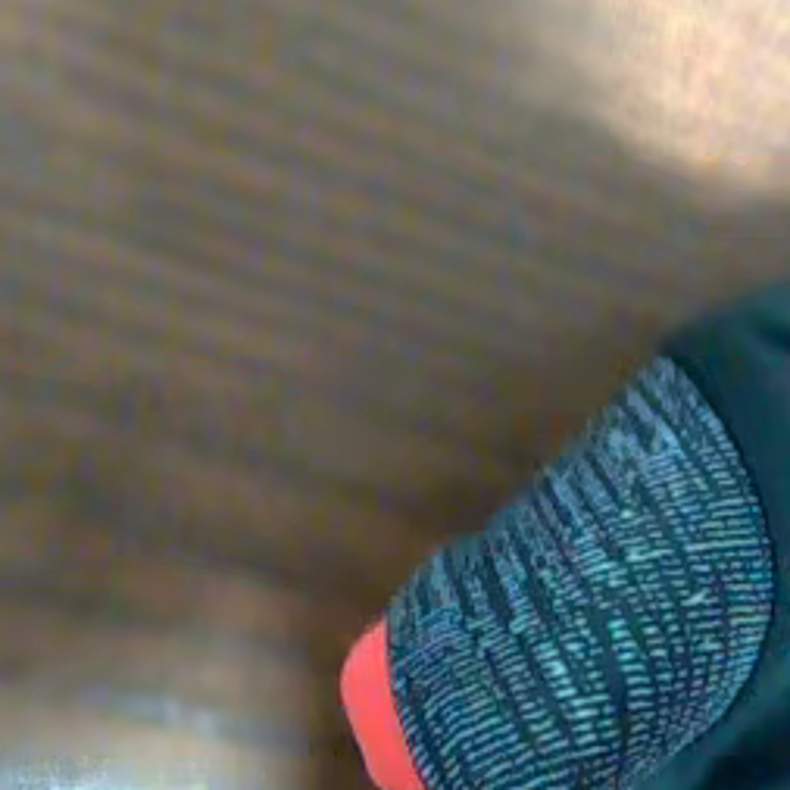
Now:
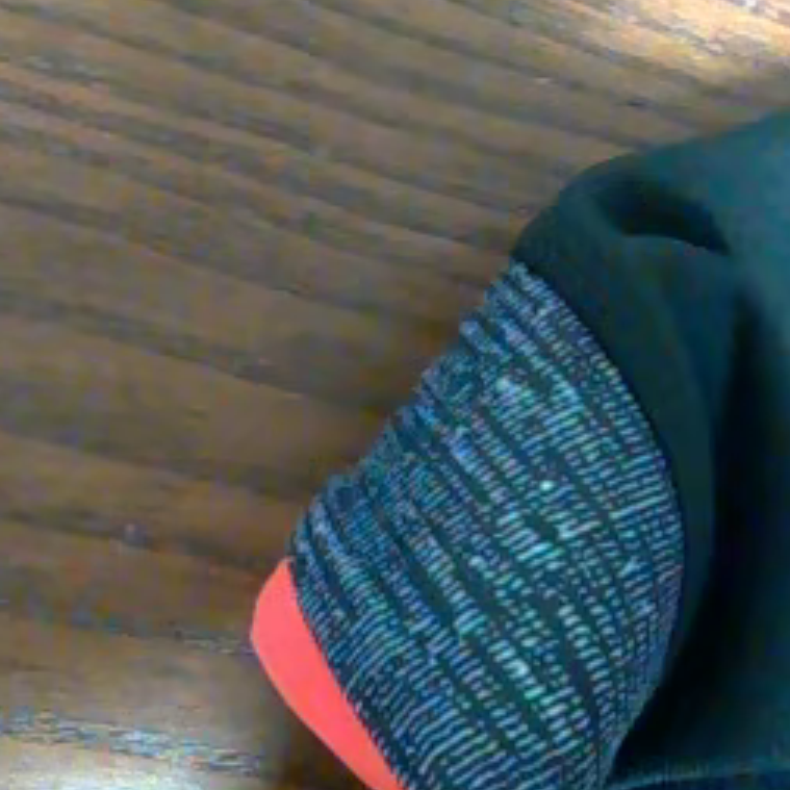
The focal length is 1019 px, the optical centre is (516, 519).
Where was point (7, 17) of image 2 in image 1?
[207, 196]
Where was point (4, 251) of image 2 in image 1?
[192, 404]
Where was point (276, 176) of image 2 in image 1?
[427, 339]
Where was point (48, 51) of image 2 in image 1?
[240, 227]
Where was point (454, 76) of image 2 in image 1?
[582, 252]
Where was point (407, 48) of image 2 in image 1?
[544, 227]
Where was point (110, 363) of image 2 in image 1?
[277, 505]
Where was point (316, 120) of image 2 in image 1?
[464, 289]
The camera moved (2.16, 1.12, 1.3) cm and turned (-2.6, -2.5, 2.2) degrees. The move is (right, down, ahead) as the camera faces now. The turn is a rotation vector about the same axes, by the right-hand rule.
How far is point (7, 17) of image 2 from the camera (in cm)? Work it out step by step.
Same point in image 1: (207, 196)
Lens distortion: small
With the camera's turn undone = (207, 196) rotated by (2.6, 2.5, -2.2) degrees = (238, 160)
Shift in x = 238 - 7 = 231 px
Pixels from centre = 238 - 516 = -278 px
Depth = (focal length × move right - pixels from centre × move ahead) / shift = (1019 × 2.16 - (-278) × 1.3) / 231 = (2201.04 - (-361.4)) / 231 = 2562.44 / 231 = 11.1 cm
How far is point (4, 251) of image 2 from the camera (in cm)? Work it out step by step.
Same point in image 1: (192, 404)
Lens distortion: small
With the camera's turn undone = (192, 404) rotated by (2.6, 2.5, -2.2) degrees = (234, 370)
Shift in x = 234 - 4 = 230 px
Pixels from centre = 234 - 516 = -282 px
Depth = (focal length × move right - pixels from centre × move ahead) / shift = (1019 × 2.16 - (-282) × 1.3) / 230 = (2201.04 - (-366.6)) / 230 = 2567.64 / 230 = 11.2 cm
